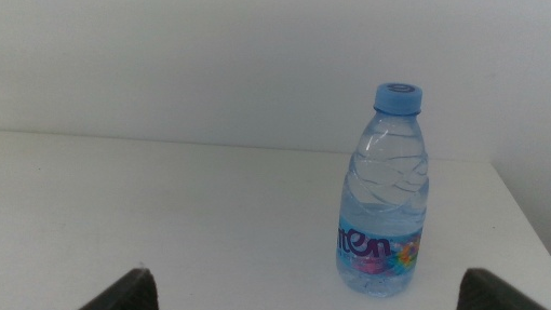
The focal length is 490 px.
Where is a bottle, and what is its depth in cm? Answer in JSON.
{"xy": [386, 179], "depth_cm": 34.6}
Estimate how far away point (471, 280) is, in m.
0.109
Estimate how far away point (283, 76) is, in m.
0.616
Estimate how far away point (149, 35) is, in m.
0.611
